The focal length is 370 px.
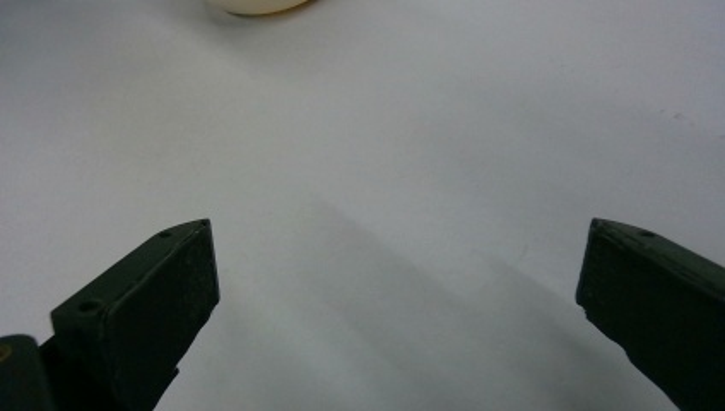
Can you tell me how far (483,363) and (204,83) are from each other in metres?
0.182

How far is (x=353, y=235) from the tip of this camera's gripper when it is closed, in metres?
0.028

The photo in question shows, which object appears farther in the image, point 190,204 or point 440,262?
point 190,204

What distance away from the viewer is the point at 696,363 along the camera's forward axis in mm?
62

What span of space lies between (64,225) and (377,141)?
143 millimetres

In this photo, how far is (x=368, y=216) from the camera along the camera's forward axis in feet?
0.458

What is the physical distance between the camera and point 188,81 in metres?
0.196

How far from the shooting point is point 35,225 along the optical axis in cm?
16.6

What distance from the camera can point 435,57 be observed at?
0.174m

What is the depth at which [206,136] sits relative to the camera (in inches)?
6.87

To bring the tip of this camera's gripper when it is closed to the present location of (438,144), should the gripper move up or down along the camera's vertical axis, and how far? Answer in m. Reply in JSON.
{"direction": "up", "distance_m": 0.031}

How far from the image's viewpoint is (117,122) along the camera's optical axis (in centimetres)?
19.0

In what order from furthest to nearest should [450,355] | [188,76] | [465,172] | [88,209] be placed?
[188,76] > [88,209] > [465,172] > [450,355]

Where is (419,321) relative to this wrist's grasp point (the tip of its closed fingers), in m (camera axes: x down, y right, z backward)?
(0.030, 0.010, -0.006)

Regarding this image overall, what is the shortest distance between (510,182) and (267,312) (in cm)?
9.9

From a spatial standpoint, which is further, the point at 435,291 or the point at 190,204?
the point at 190,204

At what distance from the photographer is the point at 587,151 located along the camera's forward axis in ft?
0.450

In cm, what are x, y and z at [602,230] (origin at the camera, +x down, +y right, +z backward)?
(0.5, 5.0, -7.7)

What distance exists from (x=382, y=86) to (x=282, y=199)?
70 millimetres

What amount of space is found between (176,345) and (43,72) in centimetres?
24.4

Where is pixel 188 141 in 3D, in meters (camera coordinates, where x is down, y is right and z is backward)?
(-0.030, -0.082, -0.175)

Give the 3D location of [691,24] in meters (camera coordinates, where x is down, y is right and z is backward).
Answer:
(-0.077, 0.140, -0.157)

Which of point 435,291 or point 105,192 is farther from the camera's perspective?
point 105,192

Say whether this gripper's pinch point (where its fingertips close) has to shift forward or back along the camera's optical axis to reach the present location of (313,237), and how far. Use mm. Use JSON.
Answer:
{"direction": "forward", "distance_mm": 27}

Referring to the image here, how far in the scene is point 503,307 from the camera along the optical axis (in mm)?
116

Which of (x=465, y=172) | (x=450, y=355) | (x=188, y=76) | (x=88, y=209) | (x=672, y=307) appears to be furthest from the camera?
(x=188, y=76)

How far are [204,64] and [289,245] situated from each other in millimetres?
125
